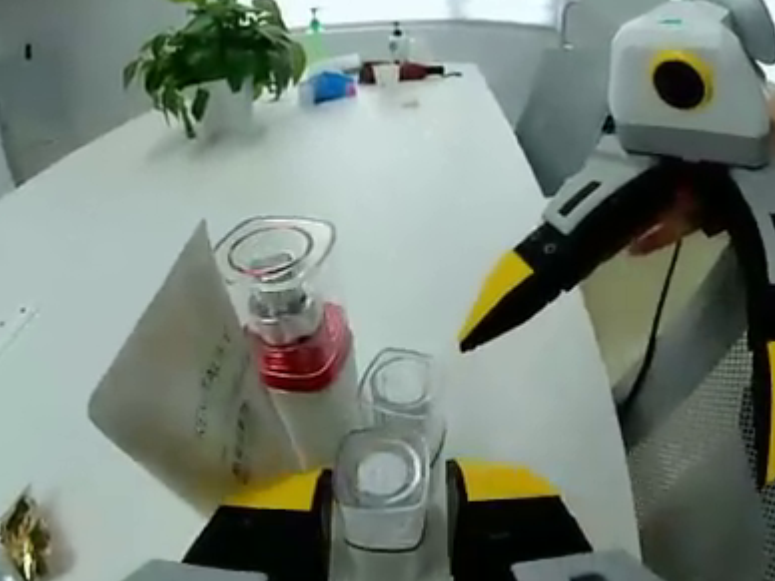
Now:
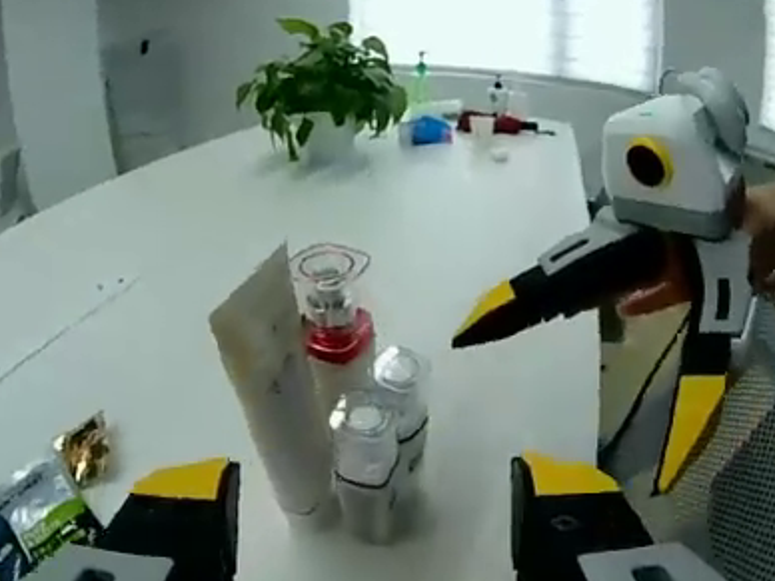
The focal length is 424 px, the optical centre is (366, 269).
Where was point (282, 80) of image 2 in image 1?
[170, 54]
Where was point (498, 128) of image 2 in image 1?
[403, 76]
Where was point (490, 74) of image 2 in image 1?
[386, 25]
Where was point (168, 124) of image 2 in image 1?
[61, 128]
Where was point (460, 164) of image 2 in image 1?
[369, 117]
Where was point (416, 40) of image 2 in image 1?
[307, 0]
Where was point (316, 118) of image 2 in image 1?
[211, 88]
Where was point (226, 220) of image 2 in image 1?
[128, 216]
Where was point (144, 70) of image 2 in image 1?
[30, 77]
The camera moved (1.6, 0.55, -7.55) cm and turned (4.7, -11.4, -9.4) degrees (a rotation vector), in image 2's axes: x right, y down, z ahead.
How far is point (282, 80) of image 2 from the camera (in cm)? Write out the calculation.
Same point in image 1: (170, 54)
Lens distortion: too large to triangulate
Depth ≈ 87.7 cm
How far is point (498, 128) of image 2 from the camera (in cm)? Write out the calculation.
Same point in image 1: (403, 76)
Lens distortion: too large to triangulate
Depth ≈ 130.3 cm
